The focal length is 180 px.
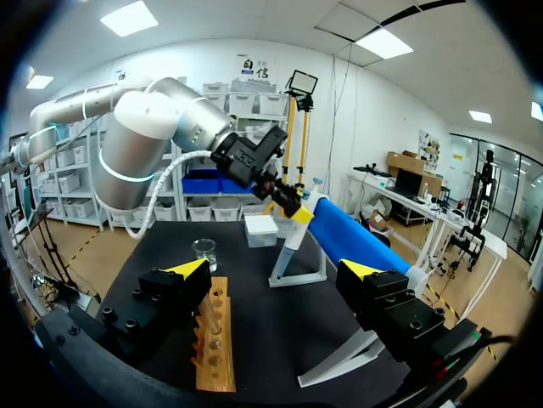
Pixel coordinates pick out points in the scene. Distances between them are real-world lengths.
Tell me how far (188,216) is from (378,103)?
3.50 metres

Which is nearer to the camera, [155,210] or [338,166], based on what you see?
[155,210]

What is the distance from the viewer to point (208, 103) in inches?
10.00

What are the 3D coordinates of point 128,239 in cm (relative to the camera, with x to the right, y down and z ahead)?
(-181.0, 50.4, 162.1)

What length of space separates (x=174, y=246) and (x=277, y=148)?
52.6cm

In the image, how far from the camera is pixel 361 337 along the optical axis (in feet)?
0.44

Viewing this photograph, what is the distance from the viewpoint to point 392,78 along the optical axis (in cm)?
220.2

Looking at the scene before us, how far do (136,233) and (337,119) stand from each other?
10.667ft

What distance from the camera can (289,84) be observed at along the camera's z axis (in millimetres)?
1442

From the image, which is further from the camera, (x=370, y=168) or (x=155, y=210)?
(x=370, y=168)

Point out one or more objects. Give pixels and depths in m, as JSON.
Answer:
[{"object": "rack", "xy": [214, 341], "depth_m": 0.201}, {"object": "matt black table", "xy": [264, 332], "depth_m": 0.301}]

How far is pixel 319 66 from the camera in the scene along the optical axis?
2086 millimetres

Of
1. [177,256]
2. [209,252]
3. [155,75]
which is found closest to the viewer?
[209,252]

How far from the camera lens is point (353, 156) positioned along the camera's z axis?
2679mm

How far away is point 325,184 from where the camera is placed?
2.70 m

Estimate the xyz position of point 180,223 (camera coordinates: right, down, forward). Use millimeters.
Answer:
(-425, 111, 720)

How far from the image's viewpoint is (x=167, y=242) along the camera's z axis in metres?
0.57

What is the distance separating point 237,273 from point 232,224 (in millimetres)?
306
